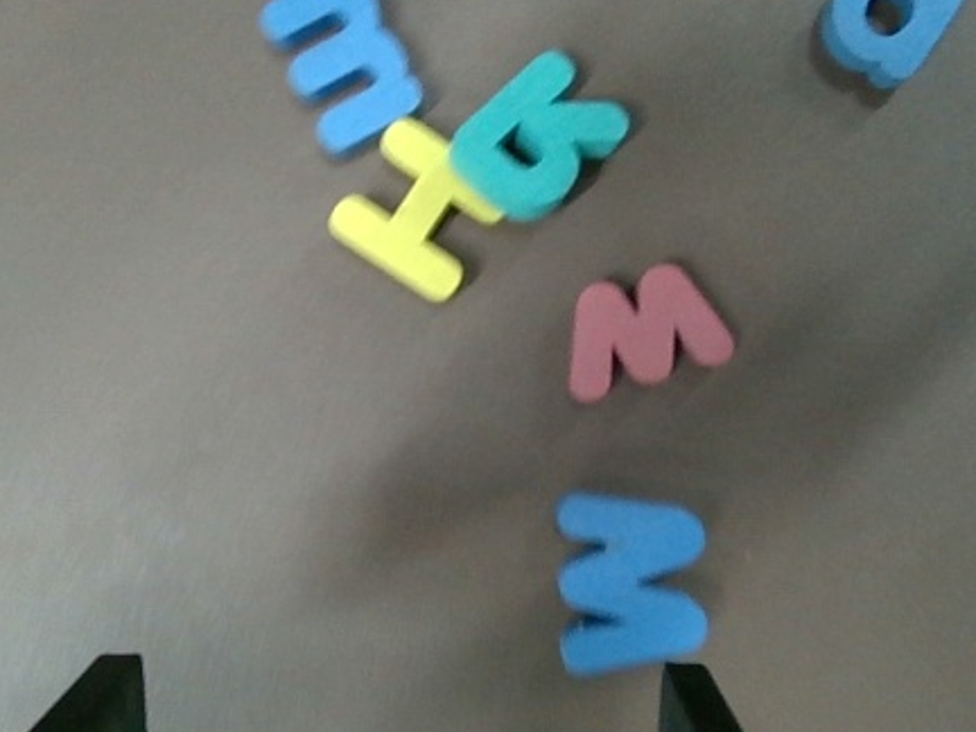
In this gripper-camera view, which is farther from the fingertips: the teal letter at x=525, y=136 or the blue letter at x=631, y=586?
teal letter

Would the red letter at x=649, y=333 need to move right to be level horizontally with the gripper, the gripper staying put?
No.

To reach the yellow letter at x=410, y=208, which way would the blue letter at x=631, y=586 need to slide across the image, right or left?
left

